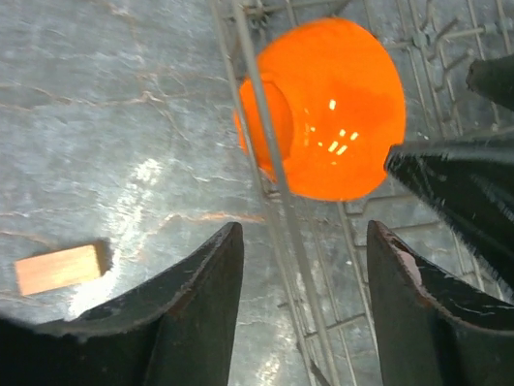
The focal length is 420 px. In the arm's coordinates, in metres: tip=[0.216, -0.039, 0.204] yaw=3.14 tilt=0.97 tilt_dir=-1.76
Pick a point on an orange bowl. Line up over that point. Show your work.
Orange bowl: pixel (329, 79)
Going straight down, the gripper lands at: (244, 218)
Error right in the image ~ 0.033 m
Error up in the image ~ 0.079 m
Image right, in the arm's axes = (cos(yaw), sin(yaw)) = (cos(3.14), sin(3.14)) = (-1.000, 0.002)
Image up, in the arm's axes = (-sin(yaw), cos(yaw)) = (-0.002, -1.000)
Move = error right * image right + error up * image up = 0.033 * (-1.000, 0.002) + 0.079 * (-0.002, -1.000) = (-0.033, -0.079) m
Goal = tip + move = (0.216, -0.039) + (-0.033, -0.079) = (0.183, -0.118) m
Distance to move = sqrt((-0.033)**2 + (-0.079)**2) = 0.086 m
Already lined up (within 0.02 m)? 0.086 >= 0.02, so no
